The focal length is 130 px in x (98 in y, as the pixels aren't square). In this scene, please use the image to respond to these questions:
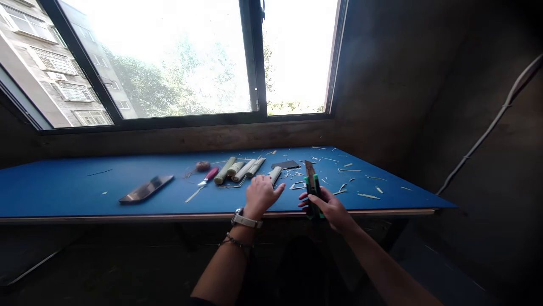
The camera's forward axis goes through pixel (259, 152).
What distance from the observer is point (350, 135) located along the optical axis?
33.35 inches

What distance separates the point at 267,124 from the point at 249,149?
0.25m

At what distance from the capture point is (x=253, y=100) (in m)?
0.83

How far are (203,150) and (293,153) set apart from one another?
0.63 meters

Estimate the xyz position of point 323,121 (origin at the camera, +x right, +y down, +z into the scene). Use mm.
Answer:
(396, -255, 825)

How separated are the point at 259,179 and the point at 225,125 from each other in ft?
2.17

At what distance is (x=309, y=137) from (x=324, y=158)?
274 mm

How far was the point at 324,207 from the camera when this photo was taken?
0.26m

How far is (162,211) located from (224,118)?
71.0 centimetres

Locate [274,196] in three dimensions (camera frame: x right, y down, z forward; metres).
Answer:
(0.032, 0.133, 0.303)

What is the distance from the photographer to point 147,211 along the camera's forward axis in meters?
0.37

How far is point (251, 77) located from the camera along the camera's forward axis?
74.8 centimetres

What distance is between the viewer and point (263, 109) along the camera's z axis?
0.83 metres

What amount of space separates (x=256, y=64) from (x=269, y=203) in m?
0.86

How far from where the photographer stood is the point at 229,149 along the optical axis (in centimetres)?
94.5

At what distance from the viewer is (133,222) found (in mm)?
374

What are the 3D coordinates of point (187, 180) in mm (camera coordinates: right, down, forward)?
(-282, 142, 512)

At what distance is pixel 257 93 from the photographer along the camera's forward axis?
79.0 cm
